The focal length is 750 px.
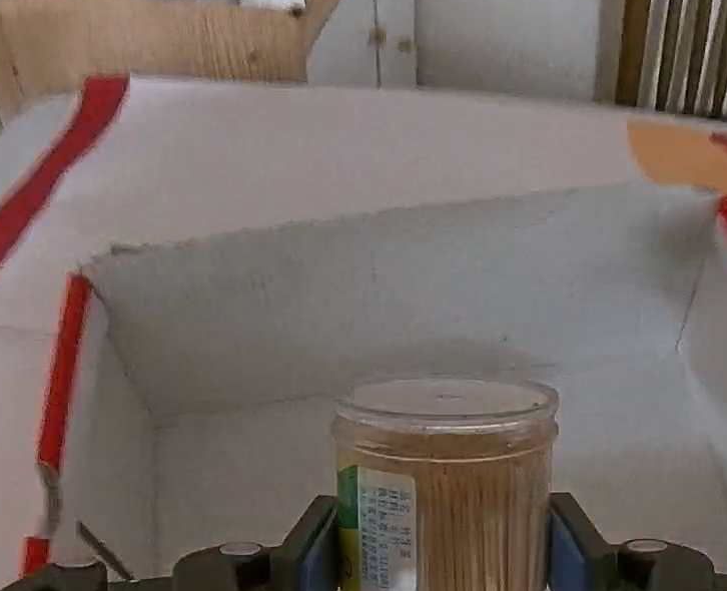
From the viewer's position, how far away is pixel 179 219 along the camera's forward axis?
485mm

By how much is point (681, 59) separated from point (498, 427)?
43.97 inches

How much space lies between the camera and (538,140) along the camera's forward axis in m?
0.513

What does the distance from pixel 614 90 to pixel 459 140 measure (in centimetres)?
74.9

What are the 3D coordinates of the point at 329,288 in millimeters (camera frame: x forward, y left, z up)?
(319, 14, 3)

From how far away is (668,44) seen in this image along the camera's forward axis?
1.039 metres

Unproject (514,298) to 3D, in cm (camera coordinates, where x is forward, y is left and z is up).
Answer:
(33.1, -6.7, -0.1)

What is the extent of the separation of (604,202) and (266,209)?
0.246m

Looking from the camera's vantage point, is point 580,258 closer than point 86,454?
No

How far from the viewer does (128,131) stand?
56.5 centimetres

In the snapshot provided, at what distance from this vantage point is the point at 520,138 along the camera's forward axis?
0.516 meters

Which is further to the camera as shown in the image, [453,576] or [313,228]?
[313,228]

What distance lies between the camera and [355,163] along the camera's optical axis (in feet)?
1.656

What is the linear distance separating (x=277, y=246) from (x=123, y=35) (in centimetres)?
40.2

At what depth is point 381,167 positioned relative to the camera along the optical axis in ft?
1.644

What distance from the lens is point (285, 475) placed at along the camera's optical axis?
0.343 m

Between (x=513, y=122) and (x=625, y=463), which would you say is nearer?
(x=625, y=463)

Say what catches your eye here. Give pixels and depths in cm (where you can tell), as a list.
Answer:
- clear toothpick jar (447, 538)
- open red-and-white box (412, 267): 31.4 cm
